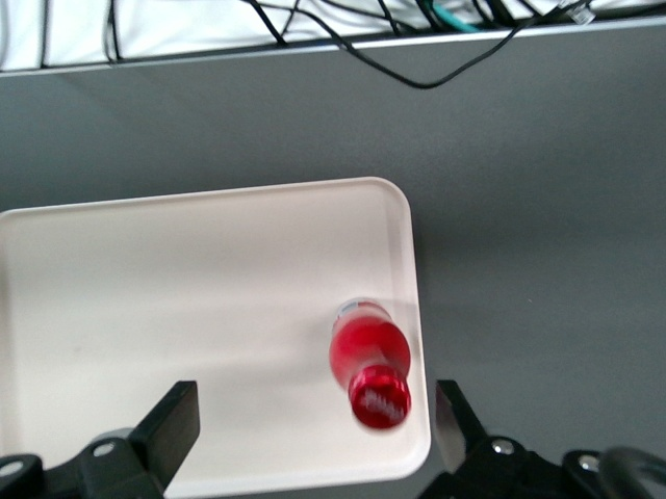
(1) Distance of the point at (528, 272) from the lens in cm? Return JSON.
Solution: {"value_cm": 36.4}
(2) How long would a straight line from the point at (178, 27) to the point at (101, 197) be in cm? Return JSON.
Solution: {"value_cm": 16.9}
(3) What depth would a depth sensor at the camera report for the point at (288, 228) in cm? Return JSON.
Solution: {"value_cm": 36.0}
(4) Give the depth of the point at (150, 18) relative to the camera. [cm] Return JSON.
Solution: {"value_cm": 36.0}
